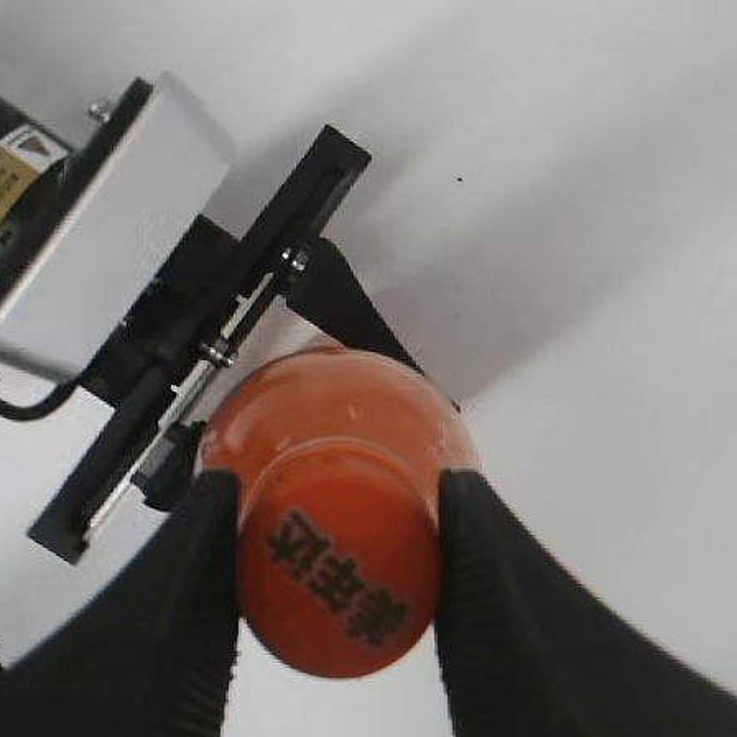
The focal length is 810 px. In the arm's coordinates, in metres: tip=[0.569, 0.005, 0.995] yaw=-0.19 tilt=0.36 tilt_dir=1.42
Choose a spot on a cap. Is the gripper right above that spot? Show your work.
Cap: at (341, 578)
Spot straight below the gripper: (341, 533)
Offset right in the image ≈ -0.001 m
Offset up in the image ≈ -0.001 m
Image right, in the arm's axes = (cos(yaw), sin(yaw)) = (cos(-0.19), sin(-0.19)) = (0.982, -0.189)
Image up, in the arm's axes = (-sin(yaw), cos(yaw)) = (0.189, 0.982)
Move = offset right · image right + offset up · image up = -0.001 · (0.982, -0.189) + (-0.001) · (0.189, 0.982) = (-0.001, -0.001) m
New position = tip + move = (0.569, 0.005) + (-0.001, -0.001) = (0.568, 0.004) m
Distance to move = √((-0.001)² + (-0.001)²) = 0.001 m
Lined up (within 0.02 m)? 0.001 < 0.02, so yes
